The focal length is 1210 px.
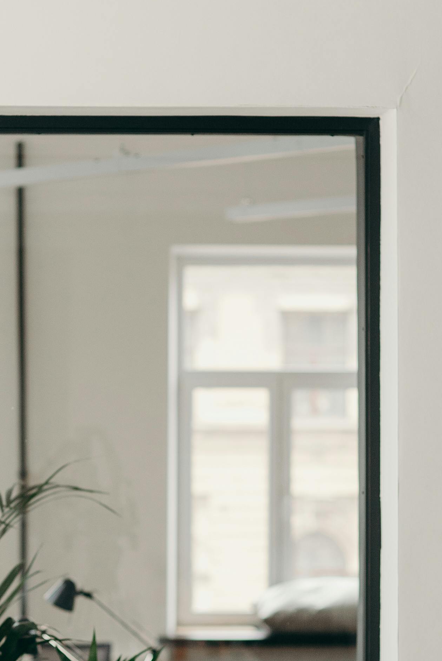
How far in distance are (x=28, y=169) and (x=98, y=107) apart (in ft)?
0.87

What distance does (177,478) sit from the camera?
125 inches

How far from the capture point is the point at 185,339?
10.6 ft

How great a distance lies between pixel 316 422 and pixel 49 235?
0.86 m

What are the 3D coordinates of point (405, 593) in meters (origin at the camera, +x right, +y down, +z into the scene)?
(0.46, 0.65, 2.98)

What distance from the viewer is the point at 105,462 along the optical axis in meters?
3.16

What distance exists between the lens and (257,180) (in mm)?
3246

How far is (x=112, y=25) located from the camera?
120 inches

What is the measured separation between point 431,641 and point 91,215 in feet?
4.59

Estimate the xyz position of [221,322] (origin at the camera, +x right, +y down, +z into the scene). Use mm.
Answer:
(-1, -19, 3224)

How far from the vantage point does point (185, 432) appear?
3.20 metres

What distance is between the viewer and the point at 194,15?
307 cm

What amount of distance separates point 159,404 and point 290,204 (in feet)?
2.08

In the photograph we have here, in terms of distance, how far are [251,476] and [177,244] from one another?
65cm

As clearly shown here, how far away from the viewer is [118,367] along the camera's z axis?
320cm

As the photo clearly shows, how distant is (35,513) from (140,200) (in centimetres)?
87

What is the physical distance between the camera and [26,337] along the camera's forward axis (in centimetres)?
317

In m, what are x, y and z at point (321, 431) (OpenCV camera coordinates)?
(0.26, 0.27, 3.21)
